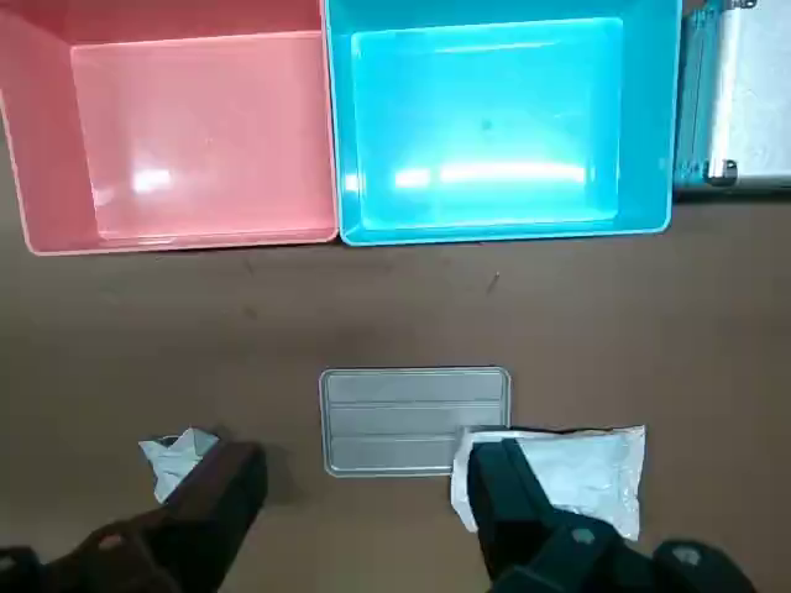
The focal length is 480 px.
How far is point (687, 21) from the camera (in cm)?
43.2
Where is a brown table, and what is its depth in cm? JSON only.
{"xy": [371, 309], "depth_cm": 58.5}
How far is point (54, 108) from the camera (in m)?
0.520
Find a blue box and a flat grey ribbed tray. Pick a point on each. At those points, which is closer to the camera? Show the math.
Blue box: at (488, 124), depth ~ 54.2 cm
Flat grey ribbed tray: at (414, 414), depth ~ 60.6 cm
Depths: 54.2 < 60.6
Closer: blue box
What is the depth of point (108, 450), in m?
0.632
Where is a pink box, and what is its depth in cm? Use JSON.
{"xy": [204, 136], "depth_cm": 55.4}
